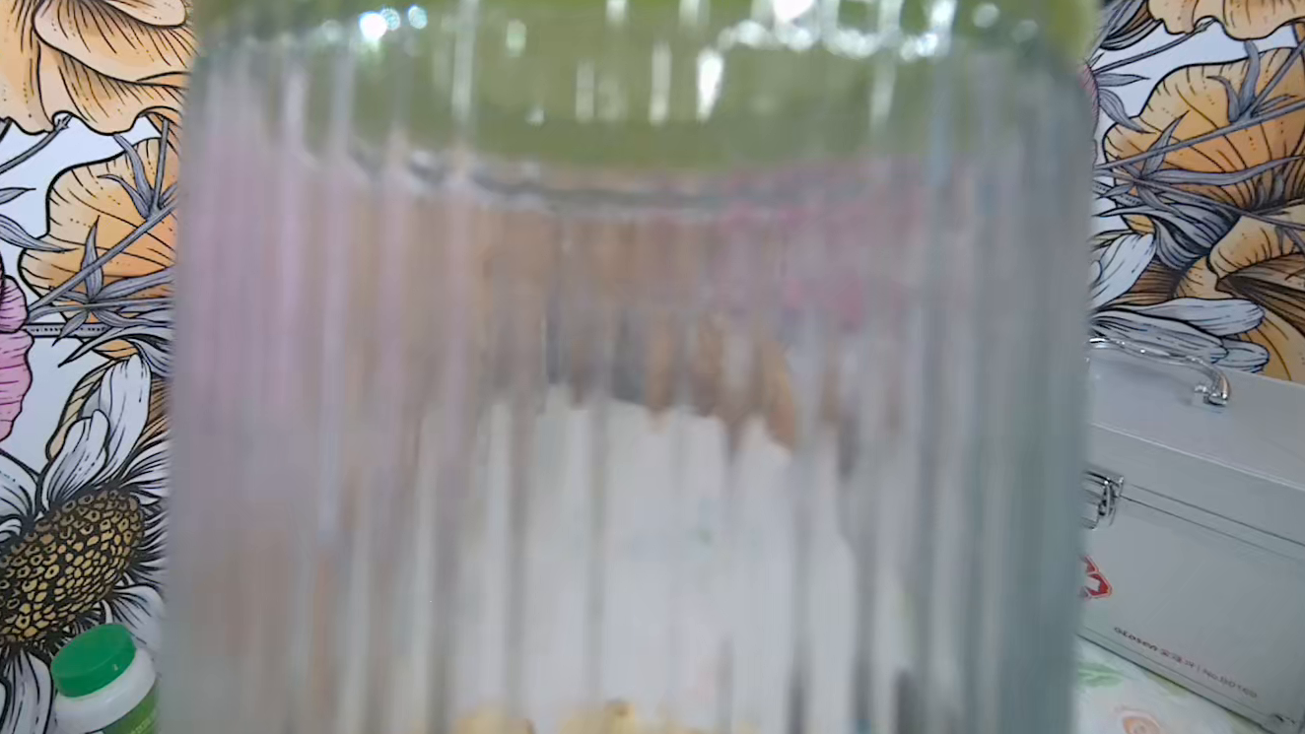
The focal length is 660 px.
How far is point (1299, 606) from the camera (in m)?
0.40
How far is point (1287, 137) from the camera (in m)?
0.49
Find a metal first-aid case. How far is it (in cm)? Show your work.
Pixel: (1236, 466)
Endpoints: (1174, 678), (1251, 375)
Span in pixels = √((1251 - 1174)² + (678 - 375)²) = 313 px
Actual span ≈ 20.9 cm
Distance from the camera = focal length × actual span / span in pixels = 660 × 20.9 / 313 = 44.1 cm
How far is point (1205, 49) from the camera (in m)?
0.50
